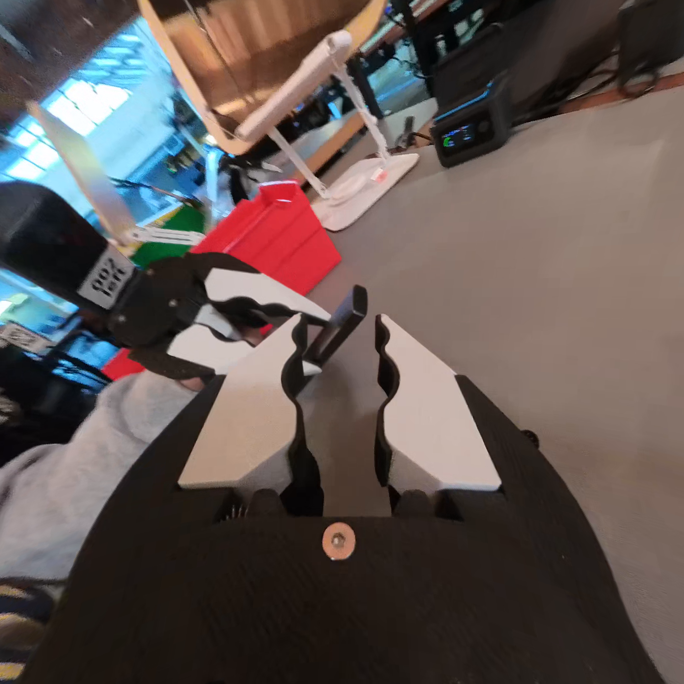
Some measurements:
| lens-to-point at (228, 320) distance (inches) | 8.8 |
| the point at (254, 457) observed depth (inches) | 2.7 |
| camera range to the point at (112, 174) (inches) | 183.3 |
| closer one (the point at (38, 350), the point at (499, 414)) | point at (499, 414) |
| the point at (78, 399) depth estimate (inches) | 90.8 |
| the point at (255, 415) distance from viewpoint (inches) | 3.1 |
